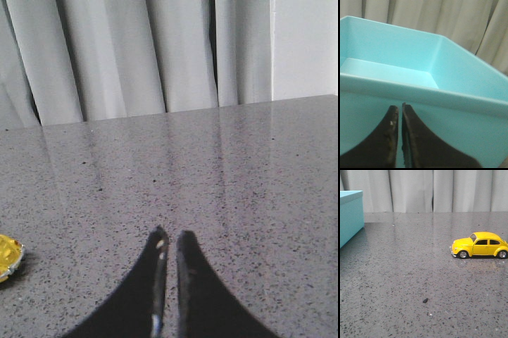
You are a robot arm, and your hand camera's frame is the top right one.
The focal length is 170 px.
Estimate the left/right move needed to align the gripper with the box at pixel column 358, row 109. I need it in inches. The sideways correction needed to align the end effector with the box at pixel column 358, row 109 is 1.3 in to the left.
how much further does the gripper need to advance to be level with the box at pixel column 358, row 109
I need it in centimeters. The approach depth from the fingertips to the box at pixel column 358, row 109 is about 2.4 cm.
